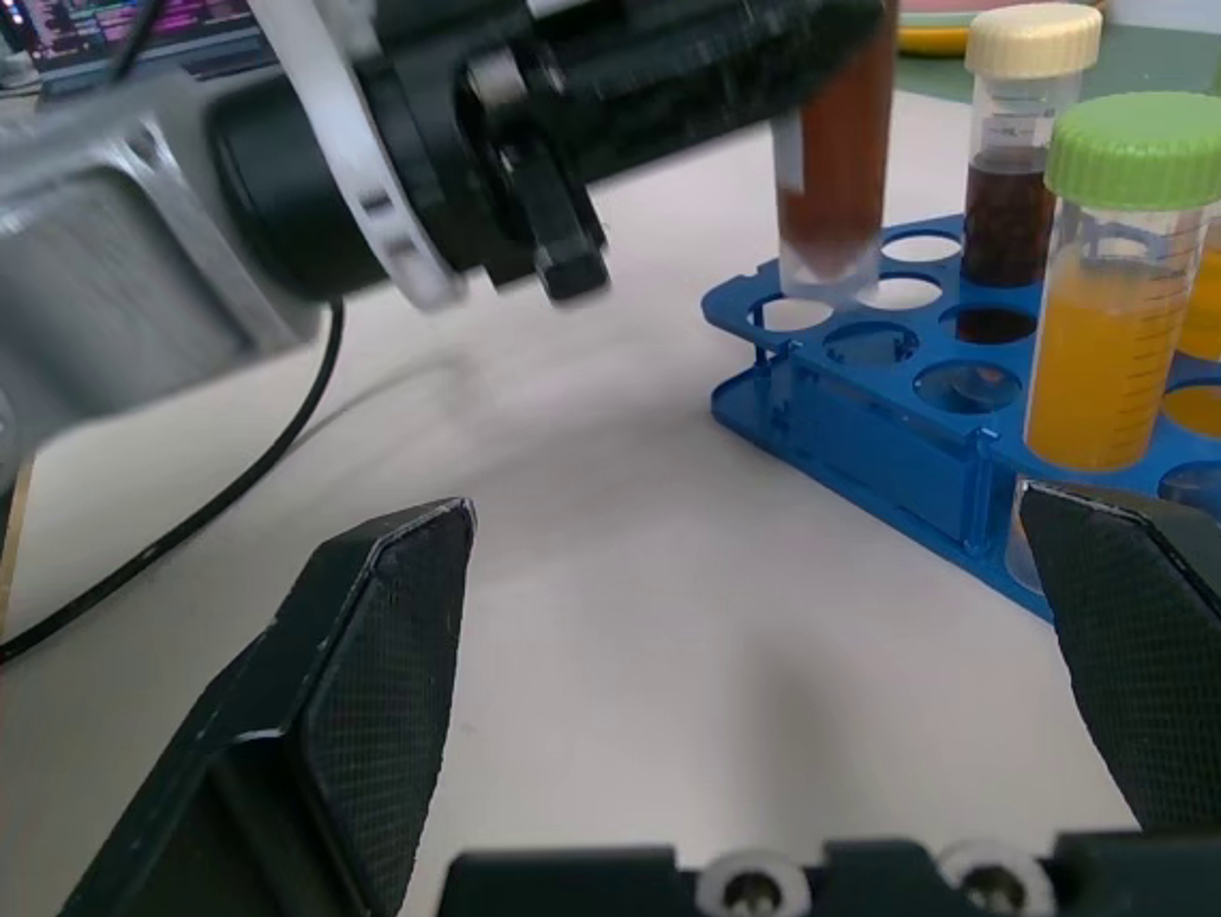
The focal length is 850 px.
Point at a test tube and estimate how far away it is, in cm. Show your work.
Position in the image: (836, 140)
Edge pixels: (774, 146), (885, 154)
Size in pixels = √((885 - 774)² + (154 - 146)²) = 111 px
Actual size ≈ 3.0 cm
Distance from the camera = focal length × actual size / size in pixels = 850 × 3.0 / 111 = 23.0 cm
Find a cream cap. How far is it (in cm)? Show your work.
Position in the image: (1031, 41)
Edge pixels: (969, 40), (1099, 40)
Size in pixels = 1099 - 969 = 130 px
Actual size ≈ 3.3 cm
Distance from the camera = focal length × actual size / size in pixels = 850 × 3.3 / 130 = 21.6 cm
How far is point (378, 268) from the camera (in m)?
0.179
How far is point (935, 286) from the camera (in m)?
0.272
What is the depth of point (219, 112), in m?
0.161
